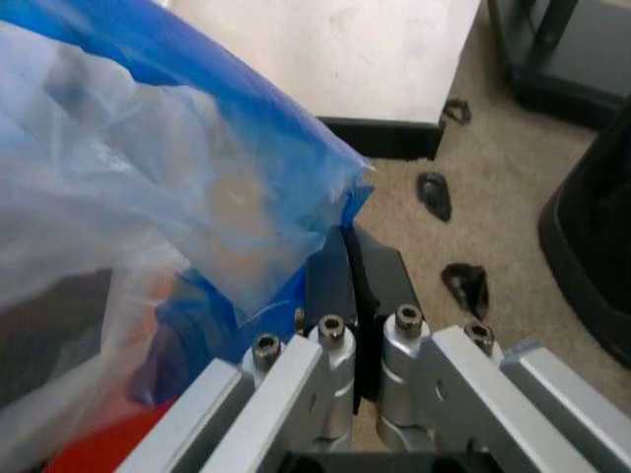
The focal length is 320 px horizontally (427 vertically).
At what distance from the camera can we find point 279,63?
412 millimetres

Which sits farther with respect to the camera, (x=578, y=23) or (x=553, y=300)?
(x=578, y=23)

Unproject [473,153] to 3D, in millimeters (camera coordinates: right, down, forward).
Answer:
(283, -113, 549)

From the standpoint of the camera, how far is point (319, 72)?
424mm

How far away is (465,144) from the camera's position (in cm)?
56.0

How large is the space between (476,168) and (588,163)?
6.11 inches

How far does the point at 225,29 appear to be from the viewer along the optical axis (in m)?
0.381

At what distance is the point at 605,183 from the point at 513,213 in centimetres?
12.5

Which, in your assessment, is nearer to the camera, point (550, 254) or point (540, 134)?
point (550, 254)

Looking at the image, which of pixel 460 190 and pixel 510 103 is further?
pixel 510 103

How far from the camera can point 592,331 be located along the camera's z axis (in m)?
0.374

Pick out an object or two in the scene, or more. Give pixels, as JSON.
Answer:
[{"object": "red bin", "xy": [100, 451]}]

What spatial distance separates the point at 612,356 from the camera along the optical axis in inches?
14.18

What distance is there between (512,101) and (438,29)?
35.3cm

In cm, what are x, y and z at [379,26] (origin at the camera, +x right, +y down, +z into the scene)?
(8.6, -20.1, 39.7)

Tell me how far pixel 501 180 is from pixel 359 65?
285mm

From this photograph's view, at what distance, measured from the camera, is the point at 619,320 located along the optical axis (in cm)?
34.7

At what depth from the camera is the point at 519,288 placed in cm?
40.4
